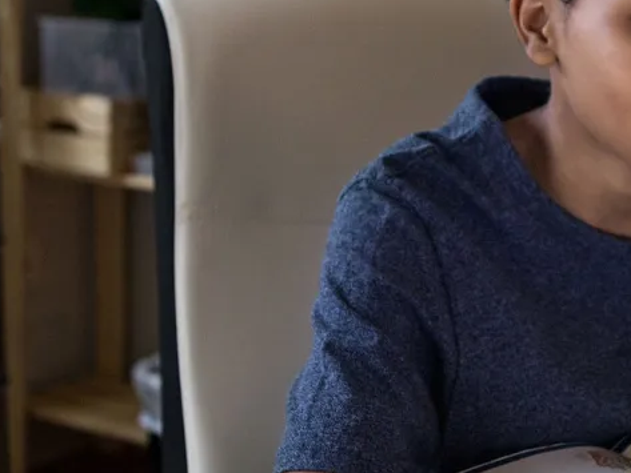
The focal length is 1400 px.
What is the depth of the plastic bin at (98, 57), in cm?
258.6
